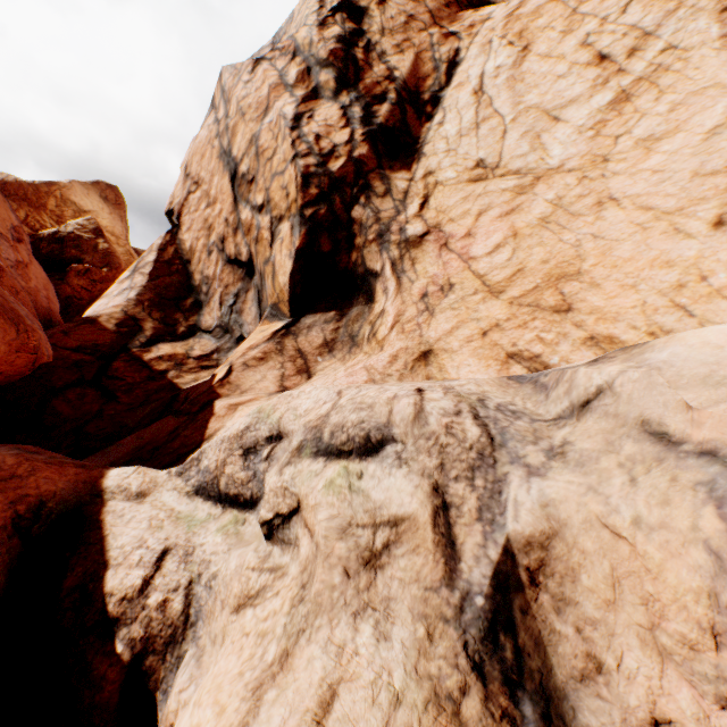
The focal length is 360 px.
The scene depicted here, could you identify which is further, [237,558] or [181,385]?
[181,385]

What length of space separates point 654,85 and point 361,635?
14.3 meters

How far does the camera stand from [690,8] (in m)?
10.2

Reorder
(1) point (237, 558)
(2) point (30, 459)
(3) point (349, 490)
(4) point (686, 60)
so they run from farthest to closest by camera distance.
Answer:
1. (4) point (686, 60)
2. (2) point (30, 459)
3. (1) point (237, 558)
4. (3) point (349, 490)

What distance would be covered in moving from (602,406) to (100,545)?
657 cm

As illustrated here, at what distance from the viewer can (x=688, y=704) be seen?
150cm

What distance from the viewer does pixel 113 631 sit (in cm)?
445

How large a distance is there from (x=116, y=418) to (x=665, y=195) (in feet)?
55.6

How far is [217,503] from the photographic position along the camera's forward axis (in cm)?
575

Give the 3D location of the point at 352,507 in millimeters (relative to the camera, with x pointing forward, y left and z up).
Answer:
(3219, 96, -1272)

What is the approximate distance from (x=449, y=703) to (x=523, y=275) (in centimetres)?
847

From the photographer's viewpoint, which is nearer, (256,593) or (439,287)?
(256,593)

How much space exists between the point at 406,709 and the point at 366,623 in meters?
0.52

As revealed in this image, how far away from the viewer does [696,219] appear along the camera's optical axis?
23.3ft

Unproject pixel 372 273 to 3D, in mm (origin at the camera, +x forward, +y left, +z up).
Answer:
(12242, -287, 3041)

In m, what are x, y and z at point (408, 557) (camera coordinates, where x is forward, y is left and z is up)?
(2.69, -0.33, -1.43)

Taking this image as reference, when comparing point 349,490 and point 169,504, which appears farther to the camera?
point 169,504

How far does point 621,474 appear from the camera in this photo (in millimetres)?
2061

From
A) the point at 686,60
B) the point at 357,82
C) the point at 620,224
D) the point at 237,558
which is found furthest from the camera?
the point at 357,82

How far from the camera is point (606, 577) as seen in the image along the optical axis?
1.92 meters

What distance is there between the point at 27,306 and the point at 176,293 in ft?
23.4

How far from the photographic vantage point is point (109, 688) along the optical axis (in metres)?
4.06

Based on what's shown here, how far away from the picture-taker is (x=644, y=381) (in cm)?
220
